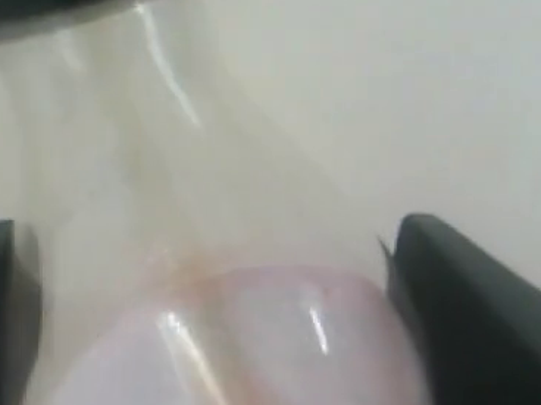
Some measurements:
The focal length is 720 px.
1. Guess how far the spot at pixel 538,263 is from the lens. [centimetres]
17.8 centimetres
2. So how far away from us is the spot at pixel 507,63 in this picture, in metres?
0.164 metres
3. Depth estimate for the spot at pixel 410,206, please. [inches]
6.6 inches
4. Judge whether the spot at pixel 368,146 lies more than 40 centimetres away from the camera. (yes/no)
no
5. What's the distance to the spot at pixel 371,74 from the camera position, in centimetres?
15.9 centimetres
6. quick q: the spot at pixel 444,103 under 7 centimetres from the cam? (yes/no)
no
